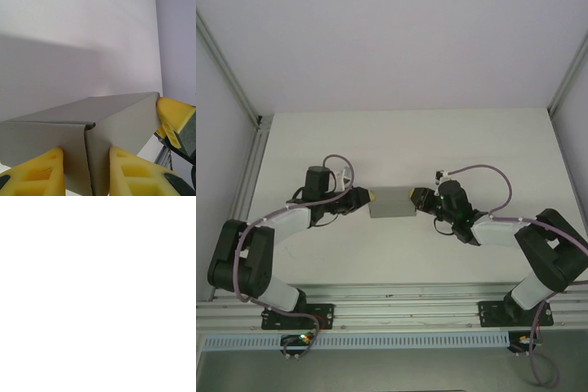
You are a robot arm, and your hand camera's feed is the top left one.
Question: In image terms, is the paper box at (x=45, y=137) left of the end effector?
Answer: yep

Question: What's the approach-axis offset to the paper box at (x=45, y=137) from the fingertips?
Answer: 0.010 m

